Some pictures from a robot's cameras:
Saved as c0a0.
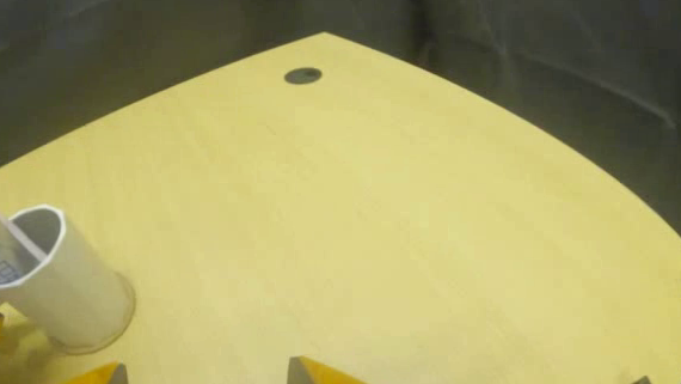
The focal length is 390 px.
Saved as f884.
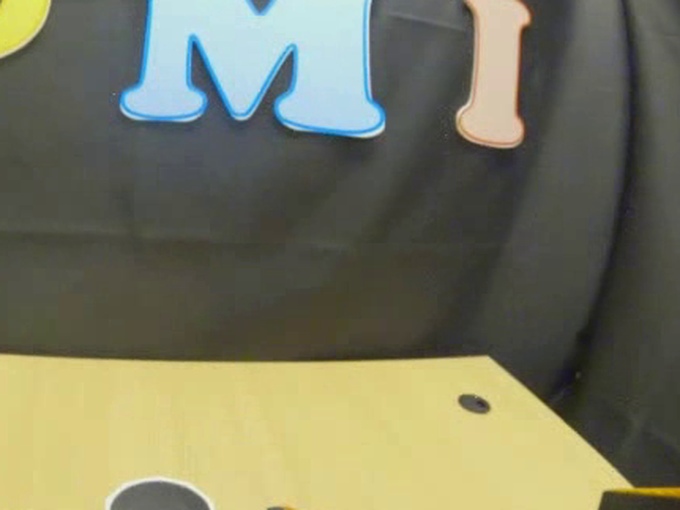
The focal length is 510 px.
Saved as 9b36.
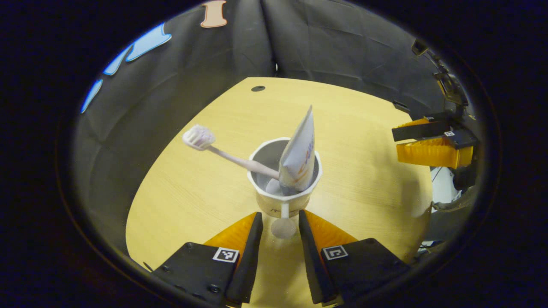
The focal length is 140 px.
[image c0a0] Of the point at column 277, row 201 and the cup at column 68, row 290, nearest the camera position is the cup at column 68, row 290.
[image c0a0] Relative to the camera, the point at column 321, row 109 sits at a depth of 46 cm.
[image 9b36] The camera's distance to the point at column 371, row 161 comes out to 25 cm.
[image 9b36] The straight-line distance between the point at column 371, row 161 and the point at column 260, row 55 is 71 cm.
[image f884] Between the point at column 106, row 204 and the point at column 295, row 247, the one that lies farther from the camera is the point at column 295, row 247.
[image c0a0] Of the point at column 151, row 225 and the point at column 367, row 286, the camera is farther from the point at column 151, row 225.
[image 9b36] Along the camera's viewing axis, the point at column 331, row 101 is 39 cm out.
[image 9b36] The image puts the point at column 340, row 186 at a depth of 23 cm.
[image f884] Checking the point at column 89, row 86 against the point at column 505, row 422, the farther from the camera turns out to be the point at column 505, row 422.
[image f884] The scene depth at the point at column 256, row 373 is 73 cm.
